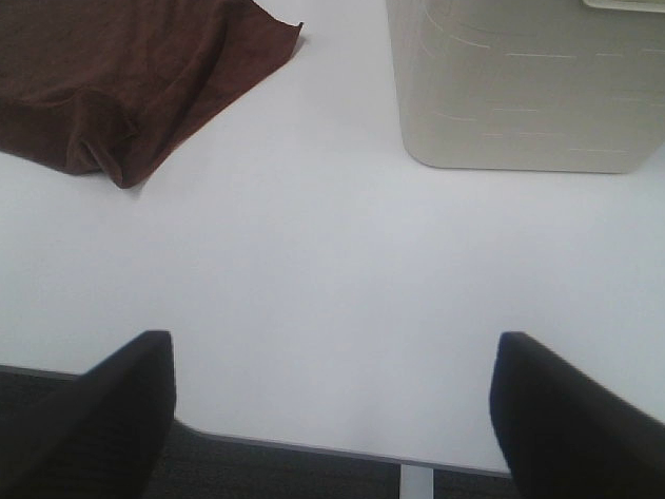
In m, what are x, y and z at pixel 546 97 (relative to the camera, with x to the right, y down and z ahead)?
(0.147, -0.105, 0.362)

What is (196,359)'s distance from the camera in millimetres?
355

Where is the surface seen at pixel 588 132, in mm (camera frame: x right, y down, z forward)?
(193, -88, 397)

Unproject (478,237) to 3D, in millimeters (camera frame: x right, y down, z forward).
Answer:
(119, -10, 429)

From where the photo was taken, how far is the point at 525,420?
105mm

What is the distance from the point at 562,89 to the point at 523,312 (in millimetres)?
160

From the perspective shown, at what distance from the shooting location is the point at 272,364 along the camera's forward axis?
1.179 feet

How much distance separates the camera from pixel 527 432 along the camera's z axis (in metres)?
0.105

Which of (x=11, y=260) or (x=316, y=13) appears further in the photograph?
(x=316, y=13)

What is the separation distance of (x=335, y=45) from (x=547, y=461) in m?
0.514

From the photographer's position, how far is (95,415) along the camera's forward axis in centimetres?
8.5

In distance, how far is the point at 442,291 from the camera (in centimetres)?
40.1

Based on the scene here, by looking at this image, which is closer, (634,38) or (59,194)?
(634,38)

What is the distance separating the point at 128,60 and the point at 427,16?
0.993 feet

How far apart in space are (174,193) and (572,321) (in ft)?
1.065

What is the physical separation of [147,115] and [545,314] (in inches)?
14.36

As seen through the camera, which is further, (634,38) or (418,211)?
(418,211)

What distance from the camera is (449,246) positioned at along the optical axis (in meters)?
0.424

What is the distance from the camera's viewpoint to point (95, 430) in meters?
0.084

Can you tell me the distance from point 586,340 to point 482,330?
0.234 ft

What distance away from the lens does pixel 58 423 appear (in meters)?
0.079
